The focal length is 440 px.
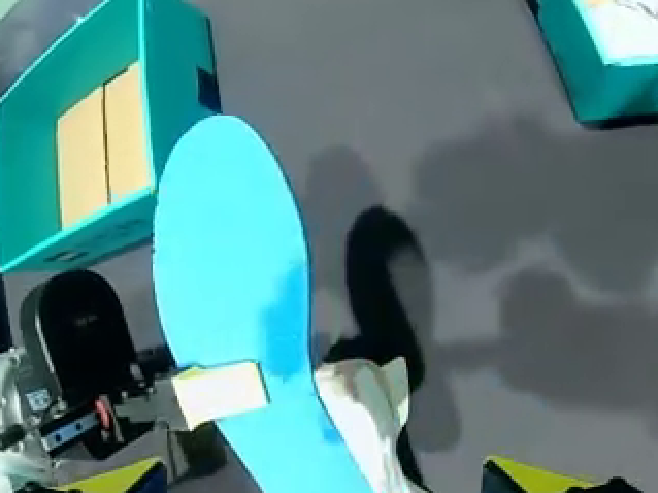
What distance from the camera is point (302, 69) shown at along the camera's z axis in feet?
1.64

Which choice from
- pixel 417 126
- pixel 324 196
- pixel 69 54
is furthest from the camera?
pixel 69 54

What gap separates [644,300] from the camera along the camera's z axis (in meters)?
0.35

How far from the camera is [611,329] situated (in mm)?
360

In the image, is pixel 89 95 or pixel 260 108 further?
pixel 89 95

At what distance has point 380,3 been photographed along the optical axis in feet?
1.52

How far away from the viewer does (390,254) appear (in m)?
0.45

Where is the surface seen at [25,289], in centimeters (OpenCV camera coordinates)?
(-60.3, 6.4, 71.9)

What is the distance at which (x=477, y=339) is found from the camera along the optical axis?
0.41 m

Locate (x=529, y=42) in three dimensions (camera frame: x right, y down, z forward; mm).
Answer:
(211, -227, 400)

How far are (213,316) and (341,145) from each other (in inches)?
12.46

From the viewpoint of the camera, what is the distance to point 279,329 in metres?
0.19

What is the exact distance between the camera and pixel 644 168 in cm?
35.2

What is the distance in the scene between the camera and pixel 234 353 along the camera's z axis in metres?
0.20

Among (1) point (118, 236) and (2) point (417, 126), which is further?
(1) point (118, 236)

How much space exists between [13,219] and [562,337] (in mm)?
766

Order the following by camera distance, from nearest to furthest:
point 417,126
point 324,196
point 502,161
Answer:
point 502,161, point 417,126, point 324,196

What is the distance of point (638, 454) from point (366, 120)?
46.6 centimetres

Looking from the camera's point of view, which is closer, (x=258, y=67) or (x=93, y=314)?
(x=93, y=314)

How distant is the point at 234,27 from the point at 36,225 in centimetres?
44.0

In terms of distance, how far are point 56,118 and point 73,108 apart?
0.159 feet

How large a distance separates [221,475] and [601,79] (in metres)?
0.62

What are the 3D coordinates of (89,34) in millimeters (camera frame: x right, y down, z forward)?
(-328, -311, 496)
